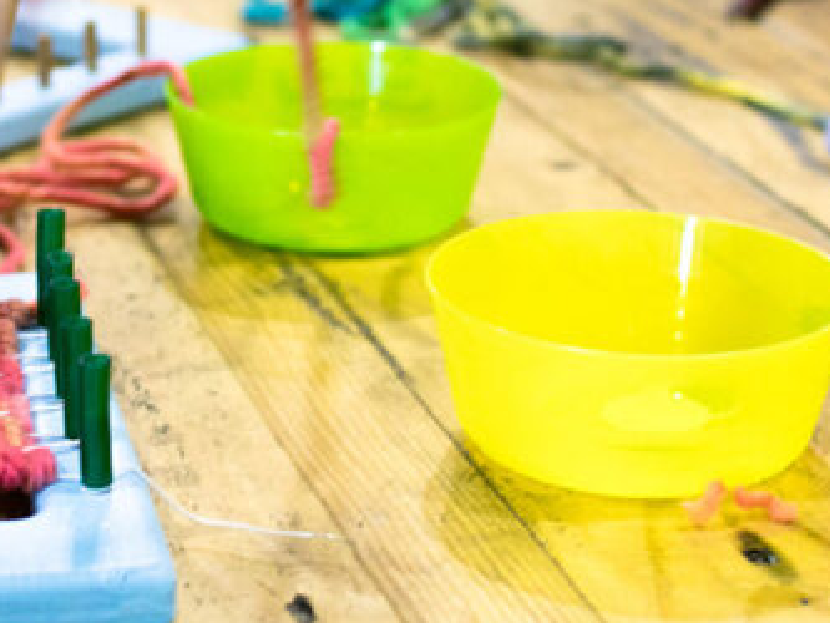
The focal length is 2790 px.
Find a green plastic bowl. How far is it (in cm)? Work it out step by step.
Location: (372, 148)
Endpoints: (183, 150), (487, 140)
Apparent span = √((487 - 183)² + (150 - 140)²) = 304 px
Actual span ≈ 11.7 cm
Depth = focal length × actual span / apparent span = 2790 × 11.7 / 304 = 107.4 cm
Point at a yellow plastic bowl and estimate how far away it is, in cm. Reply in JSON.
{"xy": [636, 347], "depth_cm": 97.9}
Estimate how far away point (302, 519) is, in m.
0.889
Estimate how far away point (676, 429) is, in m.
0.886
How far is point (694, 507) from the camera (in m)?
0.891
